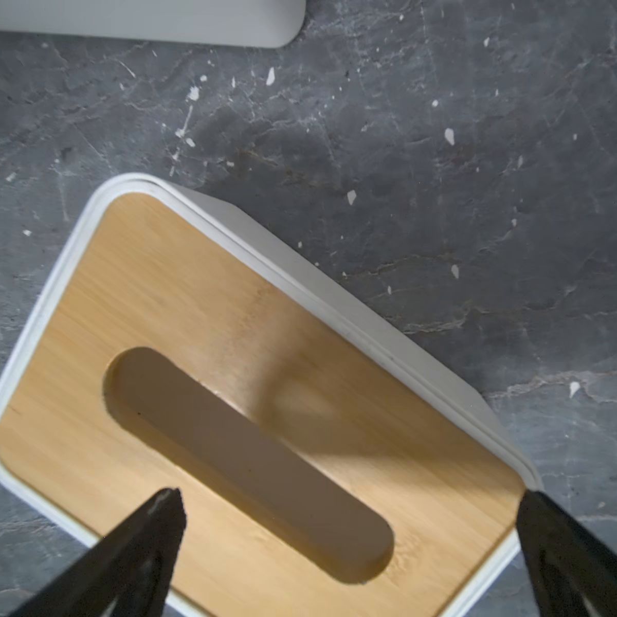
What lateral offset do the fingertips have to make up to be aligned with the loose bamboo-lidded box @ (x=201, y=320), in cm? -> 5.4 cm left.
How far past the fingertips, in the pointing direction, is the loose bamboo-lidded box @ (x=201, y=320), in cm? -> 4.1 cm.
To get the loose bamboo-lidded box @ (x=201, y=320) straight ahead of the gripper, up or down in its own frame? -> Up.
